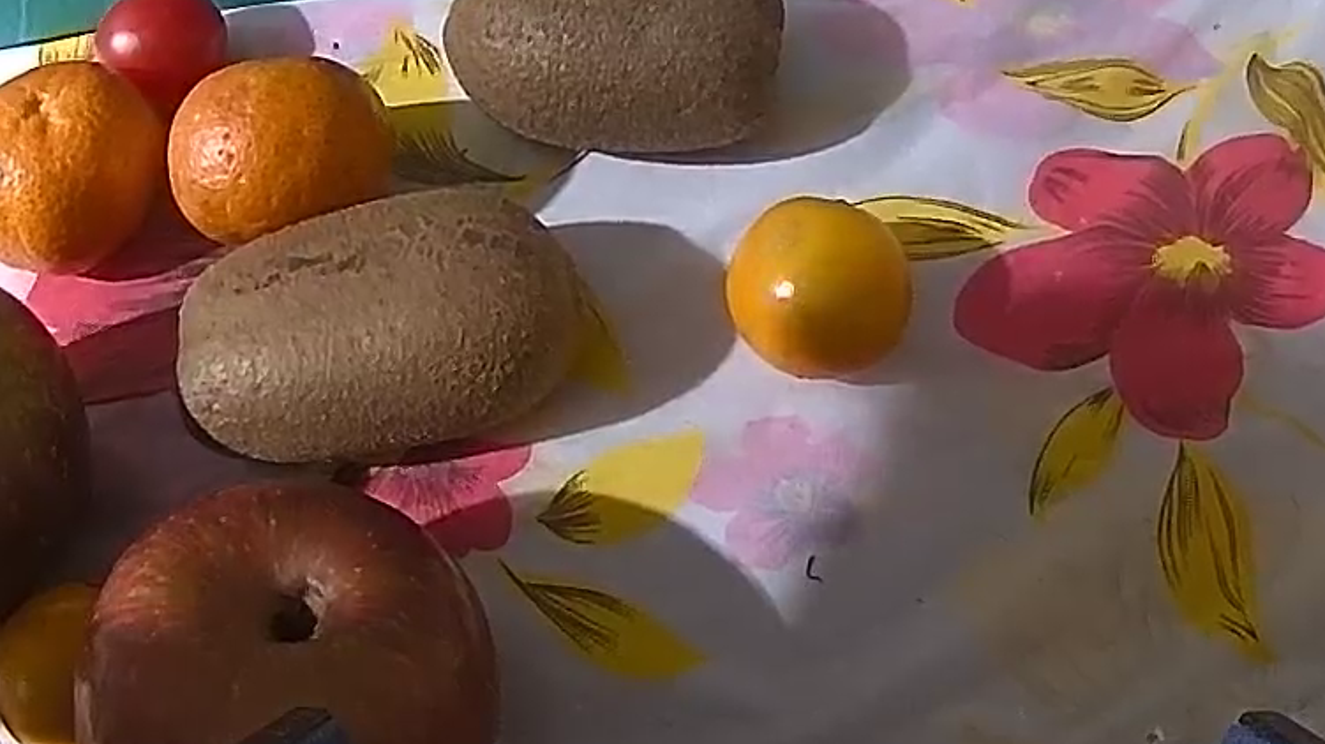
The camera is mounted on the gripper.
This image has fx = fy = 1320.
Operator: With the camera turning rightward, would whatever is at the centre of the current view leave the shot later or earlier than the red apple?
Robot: later
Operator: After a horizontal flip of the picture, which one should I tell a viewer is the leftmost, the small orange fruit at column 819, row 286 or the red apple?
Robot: the small orange fruit
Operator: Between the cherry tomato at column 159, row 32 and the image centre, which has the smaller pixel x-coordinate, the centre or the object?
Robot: the object
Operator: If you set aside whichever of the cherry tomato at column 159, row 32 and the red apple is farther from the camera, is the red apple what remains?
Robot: yes
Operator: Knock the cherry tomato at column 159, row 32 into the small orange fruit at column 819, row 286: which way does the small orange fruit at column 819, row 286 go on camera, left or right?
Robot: right
